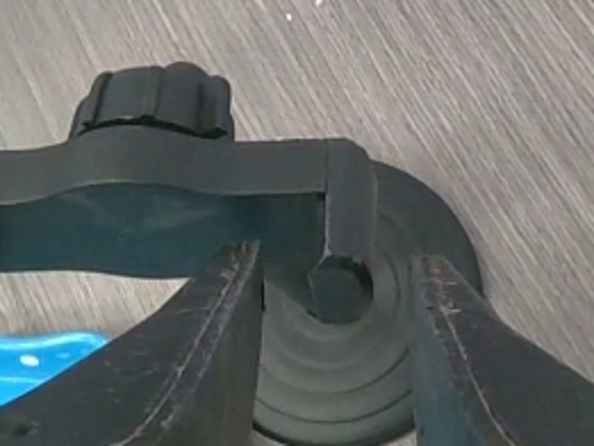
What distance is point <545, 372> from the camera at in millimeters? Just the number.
92

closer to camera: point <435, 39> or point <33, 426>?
point <33, 426>

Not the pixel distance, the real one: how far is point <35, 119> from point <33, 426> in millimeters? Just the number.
333

